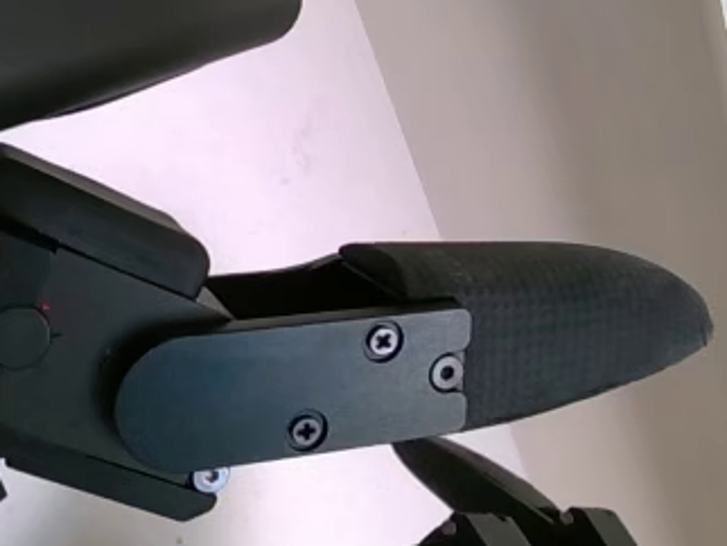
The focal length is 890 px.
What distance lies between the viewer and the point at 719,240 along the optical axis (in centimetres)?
45.6

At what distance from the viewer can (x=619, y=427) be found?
547 mm

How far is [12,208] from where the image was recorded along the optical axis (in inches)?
2.71

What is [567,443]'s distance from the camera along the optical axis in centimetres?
56.8

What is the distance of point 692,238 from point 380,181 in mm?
176

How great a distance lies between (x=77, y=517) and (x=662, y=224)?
352mm

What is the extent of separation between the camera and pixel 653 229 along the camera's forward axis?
1.525ft

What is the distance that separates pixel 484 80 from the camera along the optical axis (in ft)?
1.472

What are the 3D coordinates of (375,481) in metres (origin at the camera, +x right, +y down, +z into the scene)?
(0.004, 0.079, 0.344)

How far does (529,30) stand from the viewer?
426mm

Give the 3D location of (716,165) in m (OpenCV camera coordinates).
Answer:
(0.161, -0.050, 0.434)

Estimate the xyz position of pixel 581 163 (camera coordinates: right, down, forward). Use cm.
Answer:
(10.6, -5.5, 45.7)

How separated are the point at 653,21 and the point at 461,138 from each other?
0.108 meters

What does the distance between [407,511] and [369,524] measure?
0.041 metres

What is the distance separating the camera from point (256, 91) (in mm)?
284

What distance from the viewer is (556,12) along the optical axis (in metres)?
0.418
